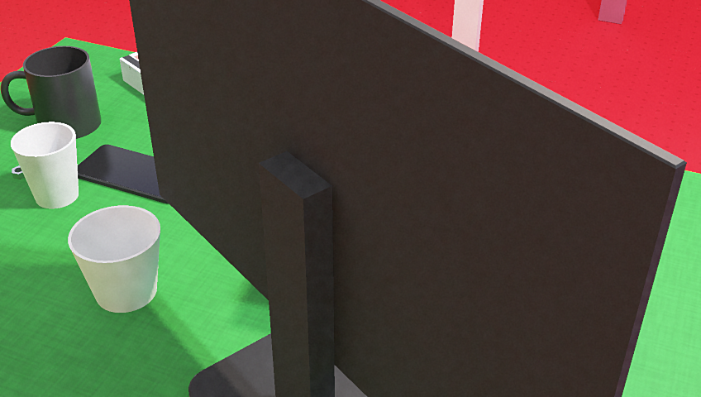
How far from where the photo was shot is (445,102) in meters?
0.493

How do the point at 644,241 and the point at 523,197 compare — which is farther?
the point at 523,197

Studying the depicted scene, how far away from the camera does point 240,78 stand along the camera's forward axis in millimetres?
680

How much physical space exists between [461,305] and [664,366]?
39.9 cm

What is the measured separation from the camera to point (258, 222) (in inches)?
29.69

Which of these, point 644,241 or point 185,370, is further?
point 185,370

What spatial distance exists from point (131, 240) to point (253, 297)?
0.143 m

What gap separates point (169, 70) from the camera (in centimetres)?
78.2

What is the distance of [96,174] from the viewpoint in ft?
3.620

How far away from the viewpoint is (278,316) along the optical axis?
72.6cm

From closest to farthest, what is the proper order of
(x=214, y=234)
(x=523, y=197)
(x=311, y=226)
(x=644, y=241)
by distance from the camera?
(x=644, y=241) < (x=523, y=197) < (x=311, y=226) < (x=214, y=234)

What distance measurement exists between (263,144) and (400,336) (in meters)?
0.182

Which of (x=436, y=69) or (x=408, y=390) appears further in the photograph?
(x=408, y=390)

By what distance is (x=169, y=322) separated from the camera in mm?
912

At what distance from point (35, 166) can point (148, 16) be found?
32.4 centimetres

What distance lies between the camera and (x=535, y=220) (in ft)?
1.543

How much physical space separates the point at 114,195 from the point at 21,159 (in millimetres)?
119

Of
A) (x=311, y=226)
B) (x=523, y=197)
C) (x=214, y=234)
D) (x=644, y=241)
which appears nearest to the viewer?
(x=644, y=241)

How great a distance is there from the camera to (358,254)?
637 millimetres

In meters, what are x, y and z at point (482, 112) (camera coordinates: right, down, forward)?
(0.069, -0.045, 0.472)

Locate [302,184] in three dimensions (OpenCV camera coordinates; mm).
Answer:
(-33, -10, 628)

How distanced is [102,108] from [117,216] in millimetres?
350

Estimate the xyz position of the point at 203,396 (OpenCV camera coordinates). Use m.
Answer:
(-0.134, 0.181, 0.822)
